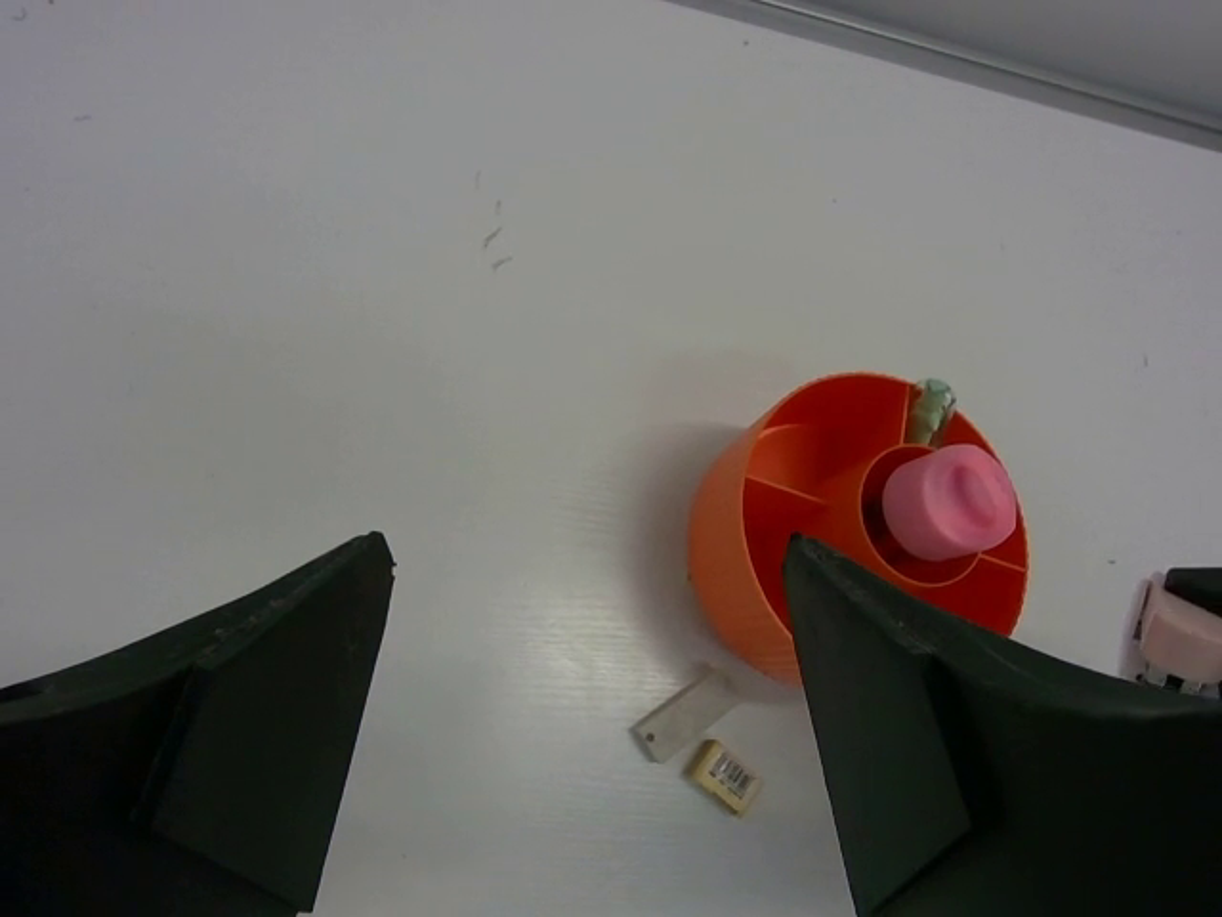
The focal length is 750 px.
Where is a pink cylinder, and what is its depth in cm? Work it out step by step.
Position in the image: (949, 501)
Endpoints: (888, 529), (1008, 481)
Span in the image = sqrt((1008 - 888)**2 + (529 - 481)**2) = 129 px
True span ~ 4.9 cm
Depth = focal length * true span / span in the image = 750 * 4.9 / 129 = 28.5 cm
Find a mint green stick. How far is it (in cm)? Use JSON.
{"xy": [928, 405], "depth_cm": 35.7}
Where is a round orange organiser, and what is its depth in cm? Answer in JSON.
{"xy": [736, 545], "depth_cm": 32.8}
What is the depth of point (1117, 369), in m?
0.531
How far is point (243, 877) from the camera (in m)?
0.092
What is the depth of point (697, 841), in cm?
36.9
